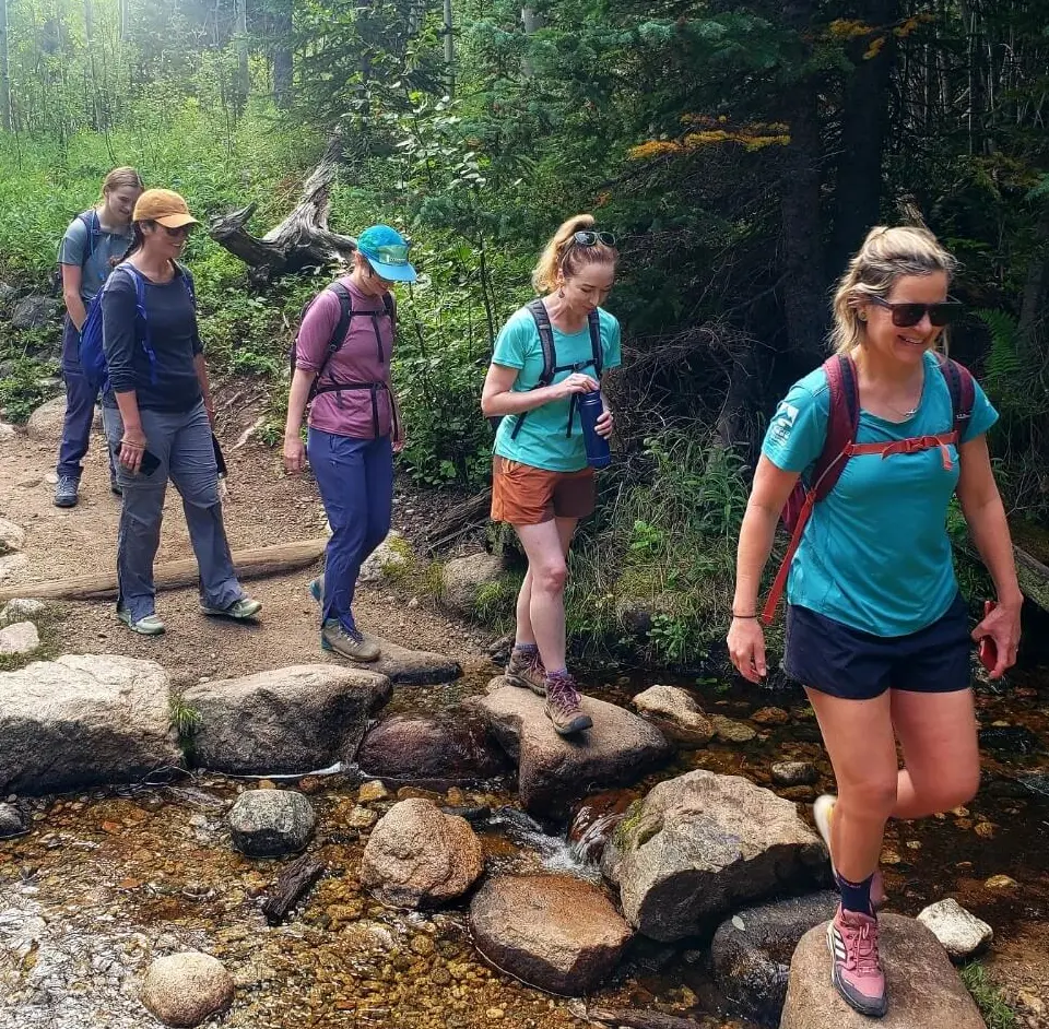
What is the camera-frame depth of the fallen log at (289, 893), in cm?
406.2
